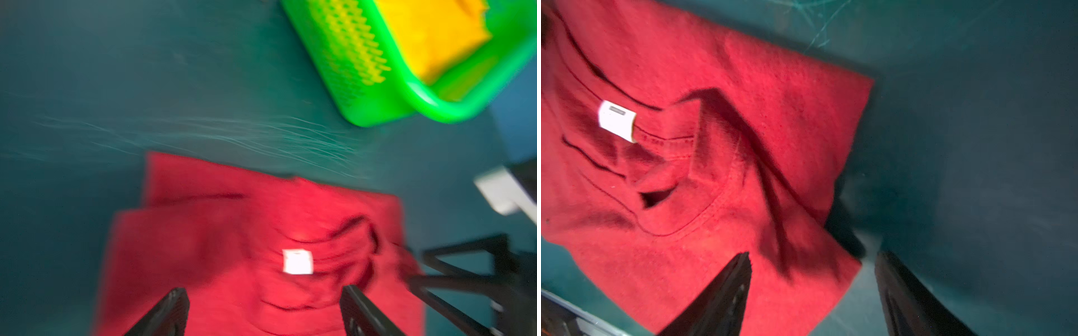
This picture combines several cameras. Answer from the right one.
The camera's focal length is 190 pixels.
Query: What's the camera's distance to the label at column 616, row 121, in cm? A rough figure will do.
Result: I'd estimate 12 centimetres.
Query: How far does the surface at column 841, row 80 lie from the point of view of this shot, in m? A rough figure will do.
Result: Estimated at 0.09 metres.
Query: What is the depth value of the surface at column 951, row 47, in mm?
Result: Depth: 74 millimetres.
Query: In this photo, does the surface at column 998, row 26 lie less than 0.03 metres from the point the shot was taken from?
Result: No.
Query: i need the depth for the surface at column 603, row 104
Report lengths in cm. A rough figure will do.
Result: Its depth is about 12 centimetres.
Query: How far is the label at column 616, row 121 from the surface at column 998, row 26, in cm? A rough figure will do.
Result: Roughly 20 centimetres in a straight line.
